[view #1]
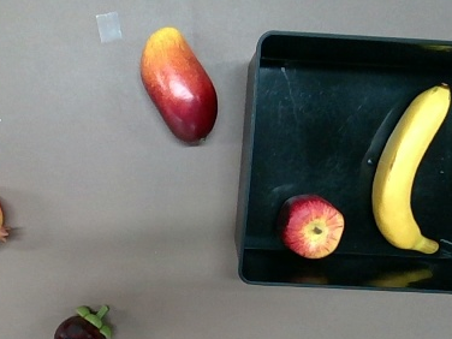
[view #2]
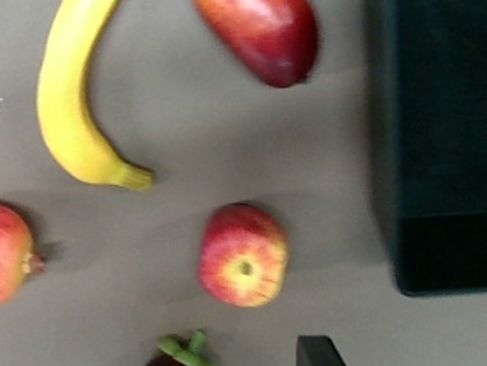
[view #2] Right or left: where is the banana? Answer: Left.
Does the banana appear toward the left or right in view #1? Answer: Right.
